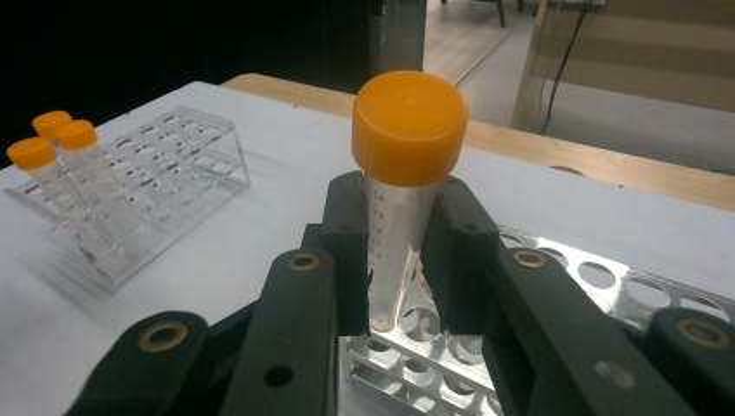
- Is it more than 0.62 m from the camera to the surface at (x=574, y=51)?
1. No
2. Yes
- 2
- Depth to the surface at (x=82, y=210), please.
1. 0.17 m
2. 0.26 m
- 2
- Is it the surface at (x=453, y=18) or the surface at (x=633, y=71) that's farther from the camera?
1. the surface at (x=453, y=18)
2. the surface at (x=633, y=71)
- 1
- The surface at (x=513, y=373) — depth?
1. 0.21 m
2. 0.12 m
3. 0.07 m
4. 0.04 m
- 3
- Along the viewing direction, how far away is the surface at (x=245, y=45)?
1. 0.24 m
2. 0.68 m
3. 1.15 m
4. 0.40 m
- 3
- What's the as-the-crow-flies distance from the surface at (x=633, y=71) to the surface at (x=245, y=45)?
1. 1.27 m
2. 2.55 m
3. 0.90 m
4. 1.80 m
- 1
- Tell me the distance between the camera and the surface at (x=435, y=21).
1. 3.20 m
2. 4.72 m
- 1
